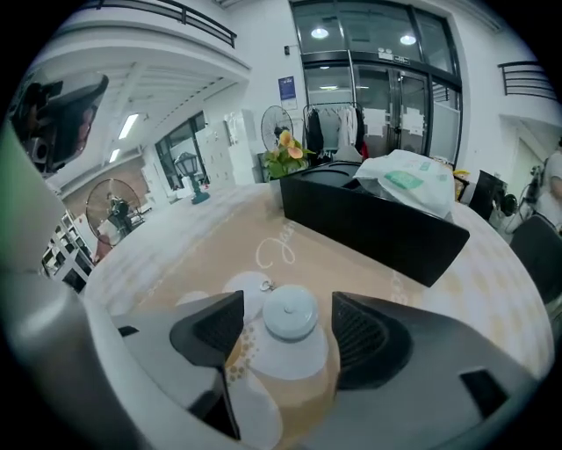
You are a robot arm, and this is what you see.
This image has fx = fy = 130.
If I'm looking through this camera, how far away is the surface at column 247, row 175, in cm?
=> 271.3 cm
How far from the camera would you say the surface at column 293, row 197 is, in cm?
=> 21.8 cm
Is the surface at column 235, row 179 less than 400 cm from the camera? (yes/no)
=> Yes
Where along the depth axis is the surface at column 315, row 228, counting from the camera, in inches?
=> 8.5 in
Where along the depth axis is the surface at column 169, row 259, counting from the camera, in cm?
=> 20.6 cm
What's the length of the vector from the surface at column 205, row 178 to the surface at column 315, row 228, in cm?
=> 490.1 cm
